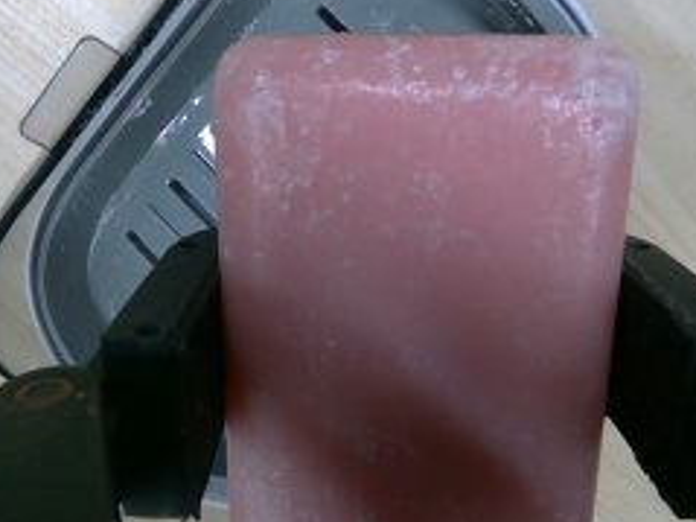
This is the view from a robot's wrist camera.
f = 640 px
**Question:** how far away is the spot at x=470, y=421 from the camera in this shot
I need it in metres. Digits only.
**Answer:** 0.071

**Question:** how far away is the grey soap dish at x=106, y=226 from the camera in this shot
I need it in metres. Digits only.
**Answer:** 0.144

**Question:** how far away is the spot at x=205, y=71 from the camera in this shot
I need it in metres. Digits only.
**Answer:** 0.130

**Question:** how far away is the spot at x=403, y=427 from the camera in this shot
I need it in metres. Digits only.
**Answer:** 0.072

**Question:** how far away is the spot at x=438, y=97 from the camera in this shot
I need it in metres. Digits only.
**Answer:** 0.062

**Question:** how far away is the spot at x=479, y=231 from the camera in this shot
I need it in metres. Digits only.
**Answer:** 0.065

